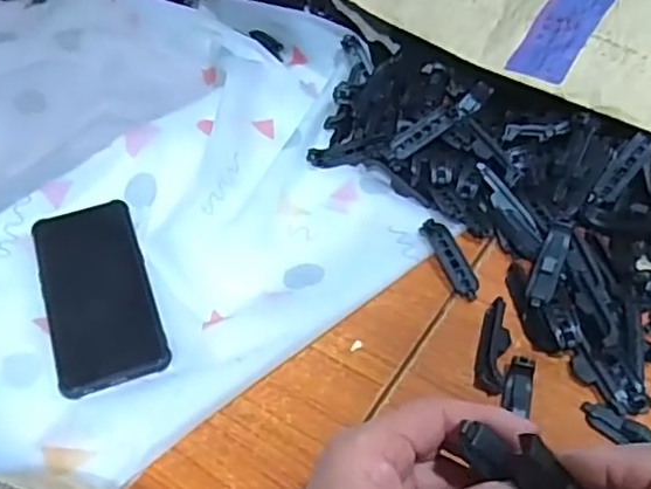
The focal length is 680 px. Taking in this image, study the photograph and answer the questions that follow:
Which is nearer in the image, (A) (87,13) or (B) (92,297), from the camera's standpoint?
(B) (92,297)

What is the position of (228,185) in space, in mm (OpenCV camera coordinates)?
(-81, -49, 566)

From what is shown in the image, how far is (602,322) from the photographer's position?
460 millimetres

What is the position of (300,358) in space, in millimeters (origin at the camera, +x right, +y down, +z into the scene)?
(-17, 79, 476)

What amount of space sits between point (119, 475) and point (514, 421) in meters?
0.248

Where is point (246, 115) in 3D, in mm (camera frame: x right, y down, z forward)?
(-72, -117, 621)

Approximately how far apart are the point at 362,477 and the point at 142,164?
1.238 ft

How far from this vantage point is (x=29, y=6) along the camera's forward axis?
0.811 meters

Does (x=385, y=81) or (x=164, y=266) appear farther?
(x=385, y=81)

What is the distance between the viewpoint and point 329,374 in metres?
0.470

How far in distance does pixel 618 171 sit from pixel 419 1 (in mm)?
240

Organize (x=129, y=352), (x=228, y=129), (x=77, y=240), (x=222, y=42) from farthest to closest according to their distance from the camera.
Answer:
1. (x=222, y=42)
2. (x=228, y=129)
3. (x=77, y=240)
4. (x=129, y=352)

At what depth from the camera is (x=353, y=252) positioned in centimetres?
53.4

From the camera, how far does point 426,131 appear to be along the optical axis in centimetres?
56.5

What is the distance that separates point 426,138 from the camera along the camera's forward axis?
56.5cm

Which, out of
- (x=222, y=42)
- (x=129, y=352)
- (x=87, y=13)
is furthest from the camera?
(x=87, y=13)

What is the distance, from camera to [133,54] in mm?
725

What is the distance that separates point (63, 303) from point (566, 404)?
1.176 ft

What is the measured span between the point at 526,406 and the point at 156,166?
1.129ft

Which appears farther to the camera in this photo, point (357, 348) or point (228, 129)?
point (228, 129)

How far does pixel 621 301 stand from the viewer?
1.558ft

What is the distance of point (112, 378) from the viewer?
46.4 cm

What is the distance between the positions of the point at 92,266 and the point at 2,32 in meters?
0.401
